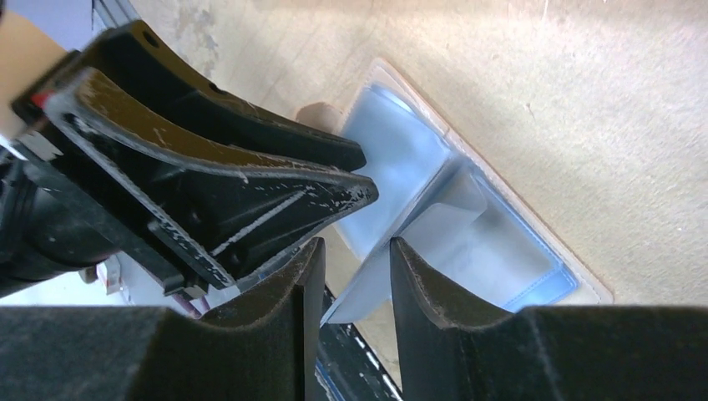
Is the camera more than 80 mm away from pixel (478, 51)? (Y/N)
Y

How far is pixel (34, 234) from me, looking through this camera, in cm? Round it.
It's roughly 14 cm from the lens.

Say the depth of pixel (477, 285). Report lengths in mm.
That's 177 mm.

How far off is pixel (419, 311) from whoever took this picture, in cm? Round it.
The camera is 7 cm from pixel (419, 311).

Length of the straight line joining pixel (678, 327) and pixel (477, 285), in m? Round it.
That's roughly 0.15 m.

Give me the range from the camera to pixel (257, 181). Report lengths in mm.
Its depth is about 145 mm.

